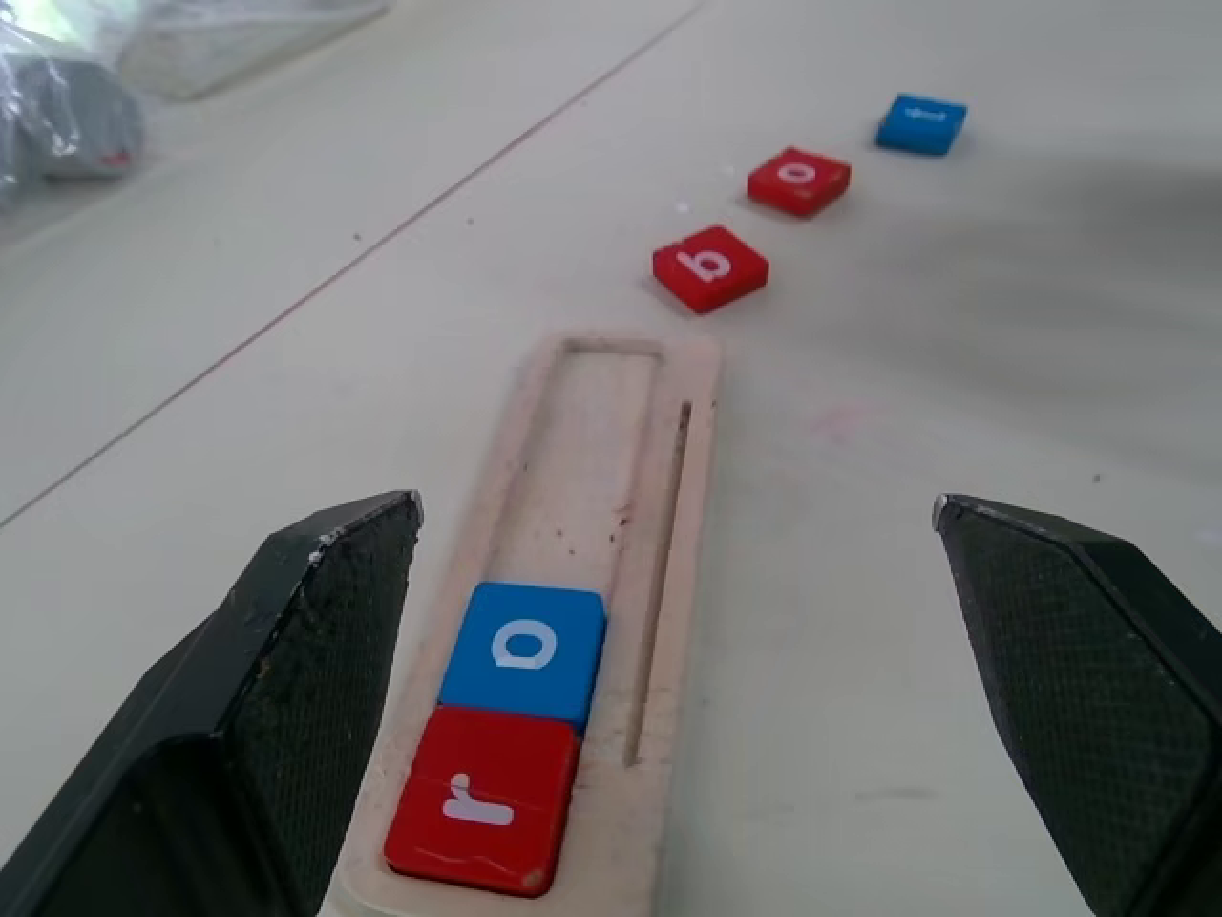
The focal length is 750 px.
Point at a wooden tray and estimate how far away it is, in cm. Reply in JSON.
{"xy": [596, 476], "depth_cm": 19.8}
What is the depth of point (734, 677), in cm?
15.8
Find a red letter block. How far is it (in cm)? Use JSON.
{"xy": [711, 268], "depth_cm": 25.0}
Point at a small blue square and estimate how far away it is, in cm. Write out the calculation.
Location: (527, 648)
Edge pixels: (459, 637), (597, 663)
Size in the image = sqrt((597 - 459)^2 + (663 - 637)^2) = 140 px
Actual size: about 3.1 cm
Distance = focal length * actual size / size in the image = 750 * 3.1 / 140 = 16.6 cm
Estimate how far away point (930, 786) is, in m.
0.14
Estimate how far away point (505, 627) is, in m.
0.16
